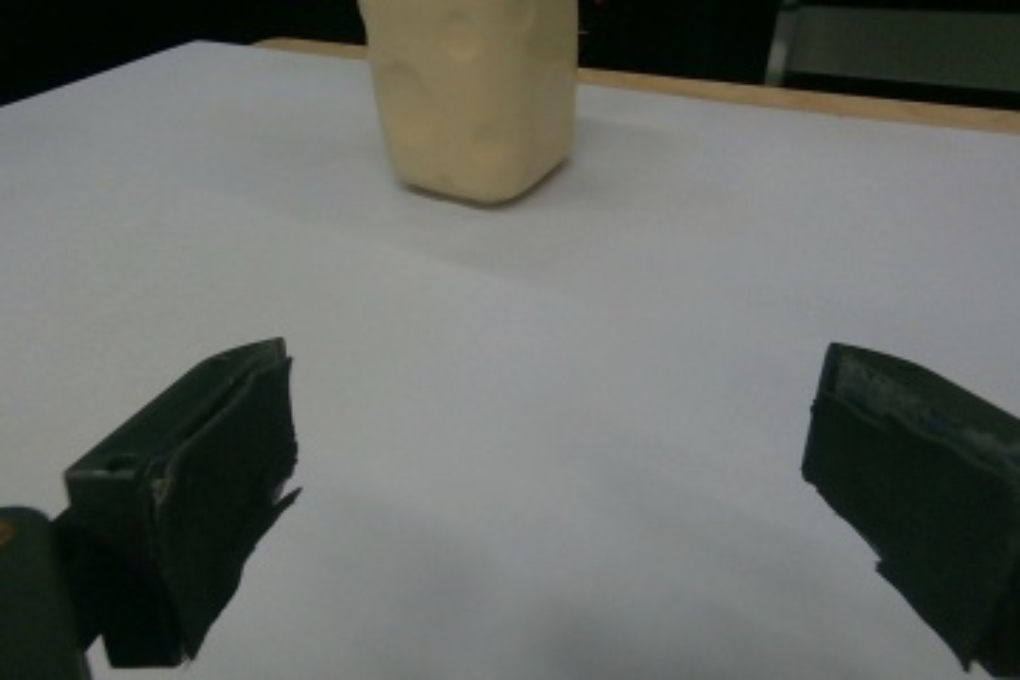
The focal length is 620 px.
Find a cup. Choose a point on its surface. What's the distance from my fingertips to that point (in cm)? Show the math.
Where the fingertips would meet: at (534, 386), depth: about 11.2 cm
Cup: at (477, 92), depth: about 26.6 cm
Ahead = object depth - fingertip depth = 26.6 - 11.2 = 15.4 cm
Right of the fingertips: about -1.2 cm
Down from the fingertips: about -11.6 cm
Distance = sqrt(ahead^2 + right^2 + down^2) = sqrt(15.4^2 + (-1.2)^2 + (-11.6)^2) = 19.3 cm
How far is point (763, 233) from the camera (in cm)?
27.4
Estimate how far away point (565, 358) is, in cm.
22.2
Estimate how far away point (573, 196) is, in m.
0.311
